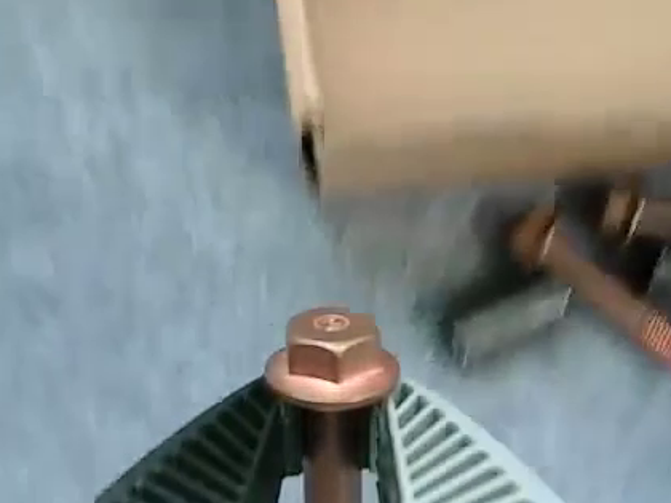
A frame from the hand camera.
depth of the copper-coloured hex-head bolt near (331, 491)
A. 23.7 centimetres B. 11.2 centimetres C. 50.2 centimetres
B
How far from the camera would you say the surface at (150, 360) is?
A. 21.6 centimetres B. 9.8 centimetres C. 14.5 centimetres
A
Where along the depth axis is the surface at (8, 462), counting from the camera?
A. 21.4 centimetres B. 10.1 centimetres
A
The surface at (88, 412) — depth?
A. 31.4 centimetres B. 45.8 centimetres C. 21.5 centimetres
C
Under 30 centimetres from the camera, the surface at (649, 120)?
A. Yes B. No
A
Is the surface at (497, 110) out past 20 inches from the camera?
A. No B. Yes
A
